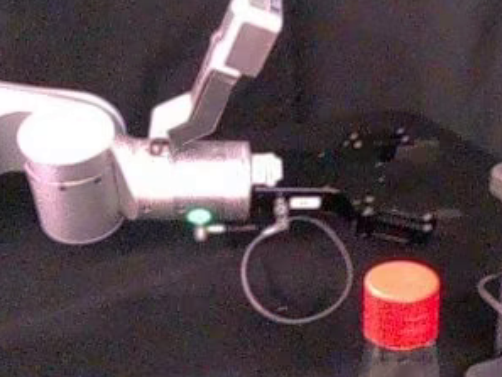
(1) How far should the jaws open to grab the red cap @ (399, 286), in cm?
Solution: 2.9
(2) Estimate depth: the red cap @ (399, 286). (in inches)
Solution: 10.1
